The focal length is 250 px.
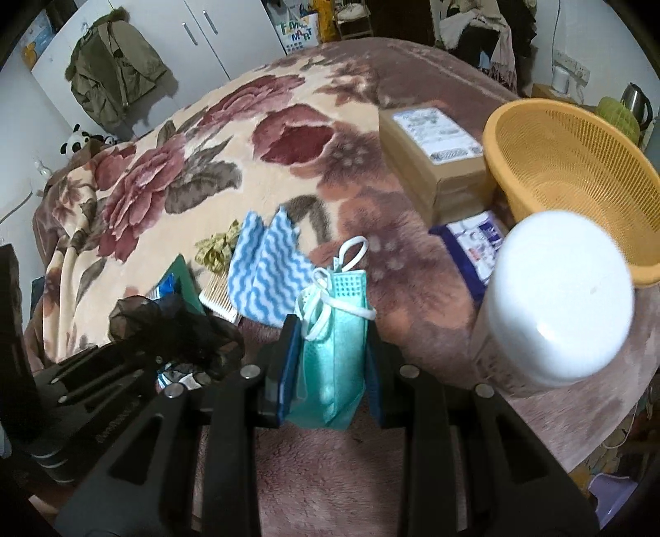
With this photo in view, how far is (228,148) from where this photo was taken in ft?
1.710

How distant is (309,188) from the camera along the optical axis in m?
0.360

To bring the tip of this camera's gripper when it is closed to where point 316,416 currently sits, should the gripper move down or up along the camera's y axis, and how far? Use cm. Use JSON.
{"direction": "down", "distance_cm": 3.4}

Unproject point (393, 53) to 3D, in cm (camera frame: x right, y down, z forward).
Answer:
(19.7, -61.9, 54.0)

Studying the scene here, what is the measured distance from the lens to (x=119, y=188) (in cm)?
72.6

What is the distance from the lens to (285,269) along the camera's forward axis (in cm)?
29.7

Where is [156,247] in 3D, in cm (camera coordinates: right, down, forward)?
(-36.4, -3.4, 45.7)

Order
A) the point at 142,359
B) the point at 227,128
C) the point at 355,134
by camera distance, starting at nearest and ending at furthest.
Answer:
the point at 142,359
the point at 355,134
the point at 227,128

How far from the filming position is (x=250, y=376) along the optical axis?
0.074 meters

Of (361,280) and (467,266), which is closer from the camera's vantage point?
(361,280)

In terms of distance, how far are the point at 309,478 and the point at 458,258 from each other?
269 mm

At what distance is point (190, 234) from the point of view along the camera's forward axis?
414 mm

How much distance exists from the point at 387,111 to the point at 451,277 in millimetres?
243

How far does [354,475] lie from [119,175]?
4.119ft

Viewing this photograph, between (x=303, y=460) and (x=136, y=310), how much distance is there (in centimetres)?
19.7

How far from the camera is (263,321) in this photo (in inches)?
10.06

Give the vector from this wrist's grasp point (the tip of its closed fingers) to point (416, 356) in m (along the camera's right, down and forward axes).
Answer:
(0.081, 0.049, 0.083)

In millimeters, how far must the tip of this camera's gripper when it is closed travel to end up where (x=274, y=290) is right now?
153

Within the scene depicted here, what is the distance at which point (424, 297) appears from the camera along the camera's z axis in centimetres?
23.9

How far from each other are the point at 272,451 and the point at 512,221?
0.368m

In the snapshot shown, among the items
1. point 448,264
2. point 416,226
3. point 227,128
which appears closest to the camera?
point 448,264

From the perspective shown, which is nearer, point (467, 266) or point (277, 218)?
point (467, 266)

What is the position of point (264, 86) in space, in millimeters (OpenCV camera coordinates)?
(-208, -591, 684)

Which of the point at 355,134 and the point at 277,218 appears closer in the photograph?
the point at 277,218

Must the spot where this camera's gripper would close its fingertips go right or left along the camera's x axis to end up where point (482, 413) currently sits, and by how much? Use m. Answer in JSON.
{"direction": "right", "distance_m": 0.043}

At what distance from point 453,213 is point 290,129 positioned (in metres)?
0.364

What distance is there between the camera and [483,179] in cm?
22.0
